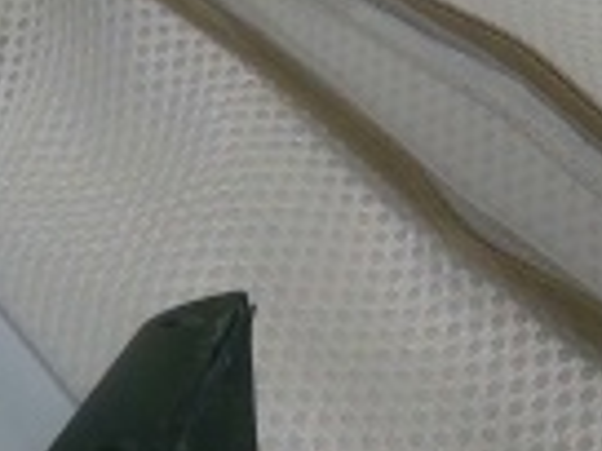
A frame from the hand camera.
Out of the spot at pixel (x=108, y=400) and the spot at pixel (x=555, y=378), the one further from the camera is the spot at pixel (x=555, y=378).
The picture puts the spot at pixel (x=28, y=320) at a depth of 188 millimeters.
The straight-line distance between the spot at pixel (x=108, y=400) and the spot at pixel (x=28, y=320) is 111 millimeters.
